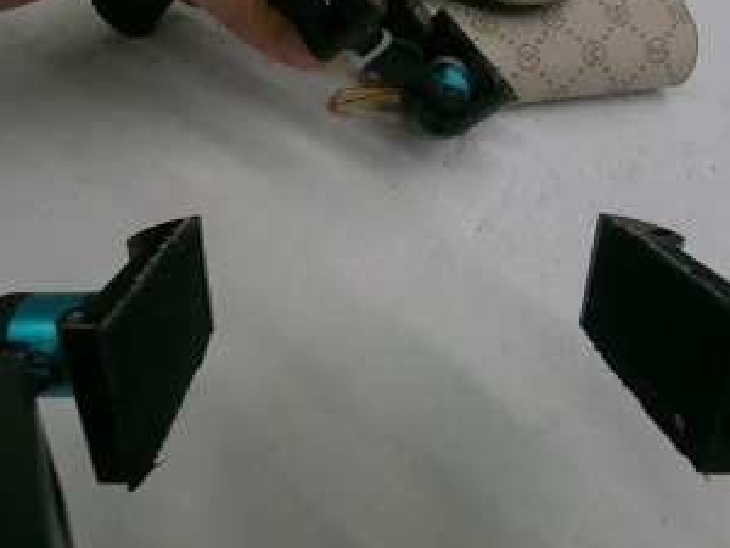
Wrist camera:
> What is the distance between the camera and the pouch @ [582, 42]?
18.0 centimetres
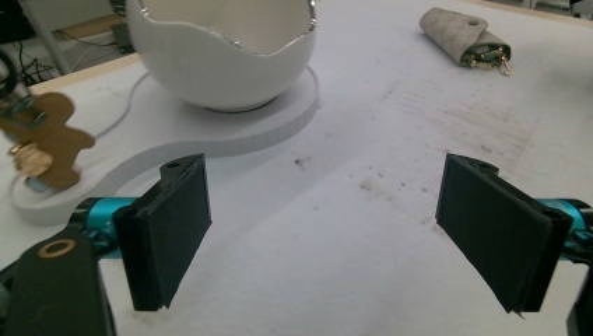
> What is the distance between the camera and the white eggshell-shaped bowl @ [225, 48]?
17.9 centimetres
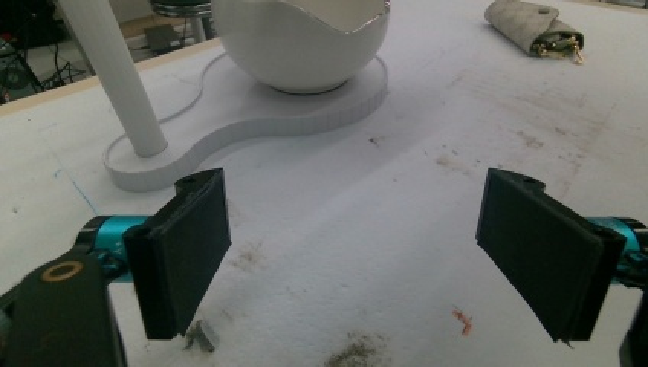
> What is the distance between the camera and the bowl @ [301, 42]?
21.3 centimetres
